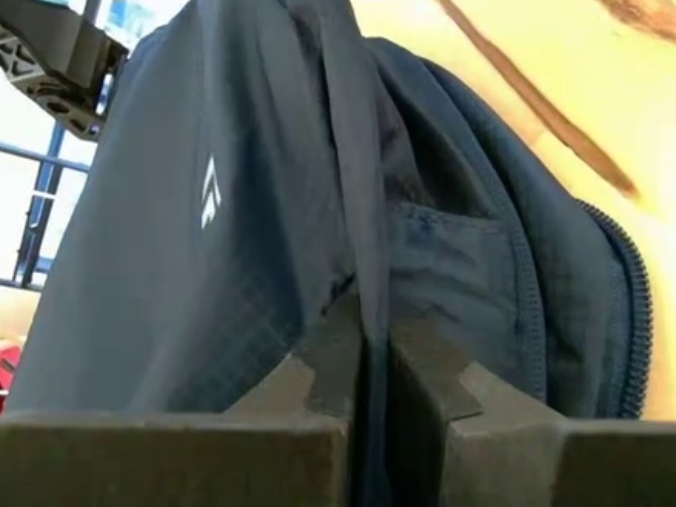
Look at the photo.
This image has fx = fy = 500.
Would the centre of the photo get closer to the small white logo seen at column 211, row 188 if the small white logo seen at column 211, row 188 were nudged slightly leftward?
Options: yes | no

no

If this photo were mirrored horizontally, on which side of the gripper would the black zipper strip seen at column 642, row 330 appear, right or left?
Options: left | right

left

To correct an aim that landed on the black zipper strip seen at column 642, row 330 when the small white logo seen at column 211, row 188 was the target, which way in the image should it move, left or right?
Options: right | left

left

